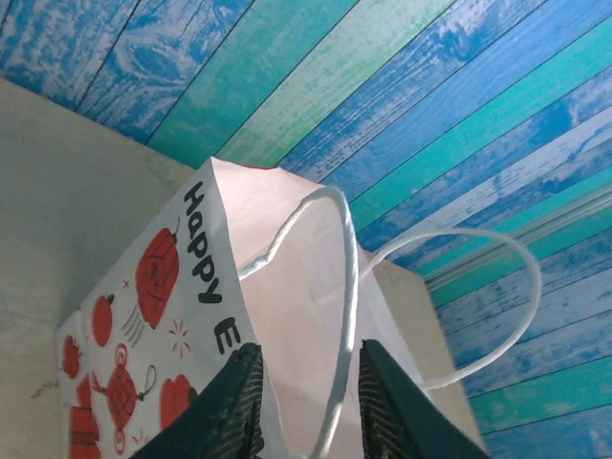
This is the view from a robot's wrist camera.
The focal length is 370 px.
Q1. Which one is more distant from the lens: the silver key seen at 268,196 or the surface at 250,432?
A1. I don't see a silver key.

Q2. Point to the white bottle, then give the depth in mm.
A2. I can't find the white bottle in this picture.

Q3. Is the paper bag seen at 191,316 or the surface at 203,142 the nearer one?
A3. Should be the paper bag seen at 191,316.

